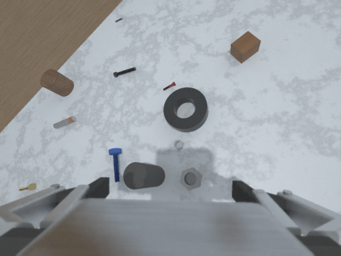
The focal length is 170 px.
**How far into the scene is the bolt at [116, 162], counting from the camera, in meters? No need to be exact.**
Around 0.26 meters

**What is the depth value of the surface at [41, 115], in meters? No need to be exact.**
Around 0.36 meters

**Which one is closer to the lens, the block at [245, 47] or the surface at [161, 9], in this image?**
The block at [245, 47]

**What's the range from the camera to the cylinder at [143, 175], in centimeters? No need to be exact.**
Around 19 centimeters

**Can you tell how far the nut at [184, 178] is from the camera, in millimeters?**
Around 225 millimeters

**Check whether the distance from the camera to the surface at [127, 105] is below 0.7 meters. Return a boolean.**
True

